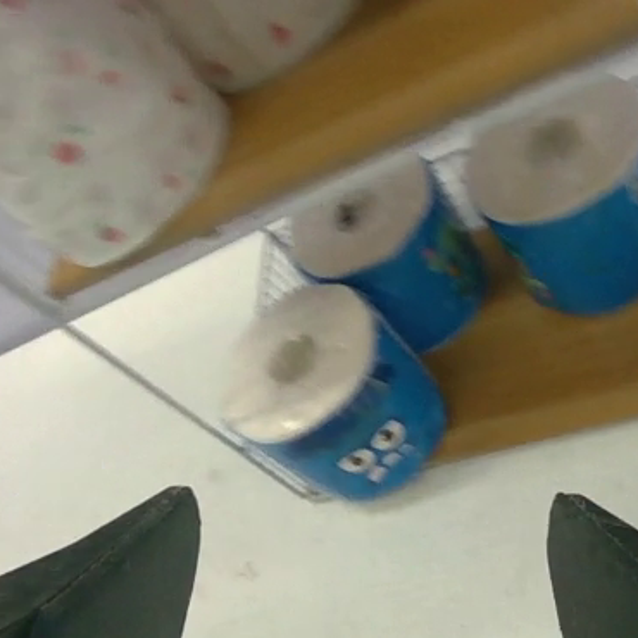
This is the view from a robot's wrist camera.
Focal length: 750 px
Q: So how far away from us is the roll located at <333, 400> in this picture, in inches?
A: about 16.7 inches
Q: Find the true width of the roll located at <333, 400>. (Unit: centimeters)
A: about 14.2 centimeters
